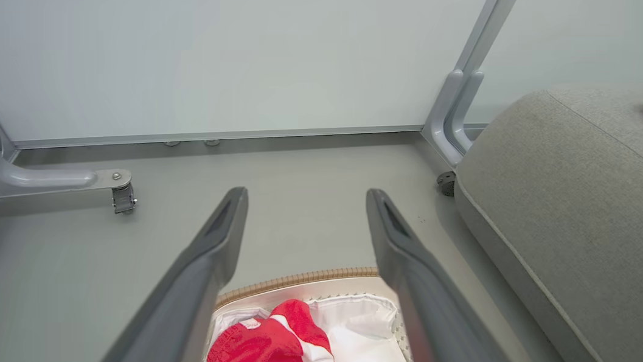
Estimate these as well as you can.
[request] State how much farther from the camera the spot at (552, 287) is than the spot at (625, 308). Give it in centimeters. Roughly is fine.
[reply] It's 9 centimeters deeper.
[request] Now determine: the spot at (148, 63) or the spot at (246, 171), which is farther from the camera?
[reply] The spot at (246, 171), it's more distant.
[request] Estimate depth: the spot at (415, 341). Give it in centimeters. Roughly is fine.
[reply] Its depth is about 7 centimeters.
